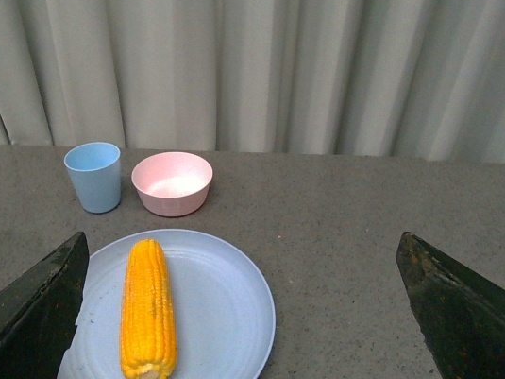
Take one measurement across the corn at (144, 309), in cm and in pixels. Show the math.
True size ~ 4.8 cm
Endpoints: (122, 309), (172, 309)
Apparent size = 172 - 122 = 50 px
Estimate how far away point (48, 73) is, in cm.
66.1
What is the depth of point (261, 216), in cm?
54.7
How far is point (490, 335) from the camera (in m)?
0.071
